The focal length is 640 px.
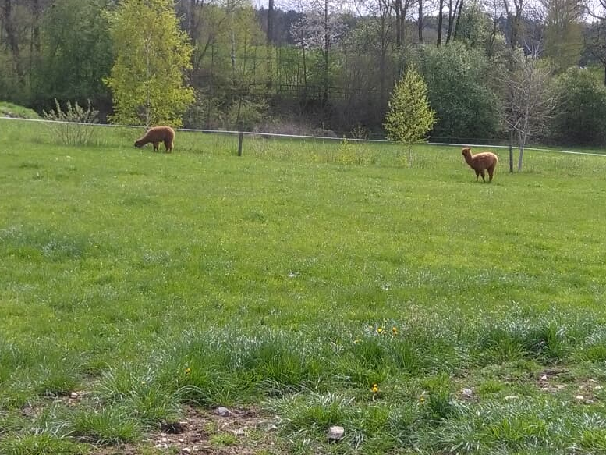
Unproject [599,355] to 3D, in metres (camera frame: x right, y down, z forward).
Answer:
(2.35, 1.01, 5.12)

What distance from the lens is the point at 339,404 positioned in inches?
160

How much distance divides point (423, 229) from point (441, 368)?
7.39m

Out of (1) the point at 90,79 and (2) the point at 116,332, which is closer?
(2) the point at 116,332

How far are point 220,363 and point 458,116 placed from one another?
134ft

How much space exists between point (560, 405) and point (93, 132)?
72.0 feet

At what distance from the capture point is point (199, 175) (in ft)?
57.3

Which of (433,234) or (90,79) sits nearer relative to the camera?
(433,234)

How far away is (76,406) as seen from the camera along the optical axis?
4.14m

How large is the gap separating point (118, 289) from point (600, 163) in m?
26.3

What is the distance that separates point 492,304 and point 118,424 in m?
4.79

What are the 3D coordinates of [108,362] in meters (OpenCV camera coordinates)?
(-1.54, 1.07, 5.12)

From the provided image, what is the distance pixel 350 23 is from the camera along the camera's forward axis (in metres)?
51.0

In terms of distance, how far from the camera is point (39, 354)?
5.17 metres

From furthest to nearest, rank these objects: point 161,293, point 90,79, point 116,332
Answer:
1. point 90,79
2. point 161,293
3. point 116,332

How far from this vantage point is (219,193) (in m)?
14.7

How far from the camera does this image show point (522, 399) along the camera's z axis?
14.0 feet

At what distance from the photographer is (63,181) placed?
15.2 m

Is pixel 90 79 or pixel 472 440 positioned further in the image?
pixel 90 79

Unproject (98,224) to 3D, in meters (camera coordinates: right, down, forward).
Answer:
(-3.47, -0.06, 10.91)

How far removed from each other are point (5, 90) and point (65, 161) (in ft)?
95.3

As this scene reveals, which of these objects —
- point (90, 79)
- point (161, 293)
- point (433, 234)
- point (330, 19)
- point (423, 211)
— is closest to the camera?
point (161, 293)

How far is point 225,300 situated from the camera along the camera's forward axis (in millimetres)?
7234
